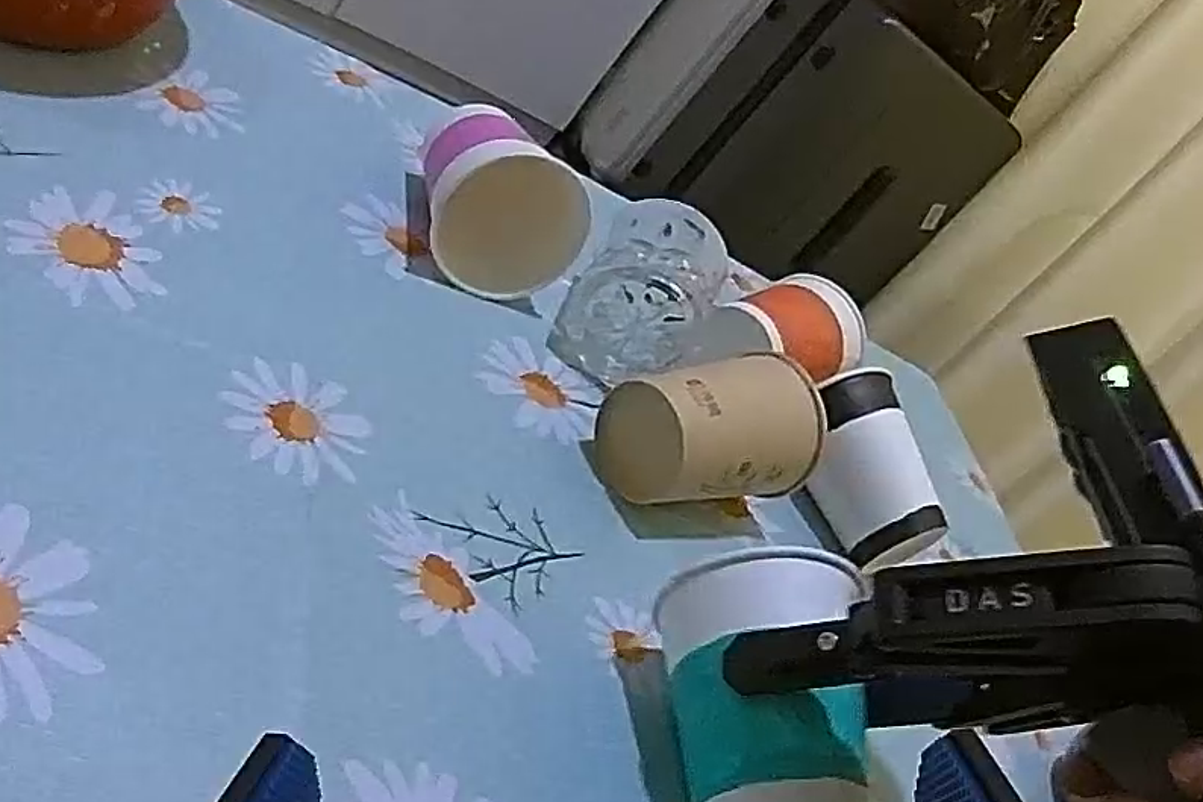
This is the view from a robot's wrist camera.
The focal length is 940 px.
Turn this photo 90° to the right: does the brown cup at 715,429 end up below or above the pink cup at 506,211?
below
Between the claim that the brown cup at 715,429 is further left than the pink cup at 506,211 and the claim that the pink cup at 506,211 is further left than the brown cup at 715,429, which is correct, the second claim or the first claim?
the second claim
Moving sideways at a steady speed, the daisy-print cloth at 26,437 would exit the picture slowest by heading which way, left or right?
right
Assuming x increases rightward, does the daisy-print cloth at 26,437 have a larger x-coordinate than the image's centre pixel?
no
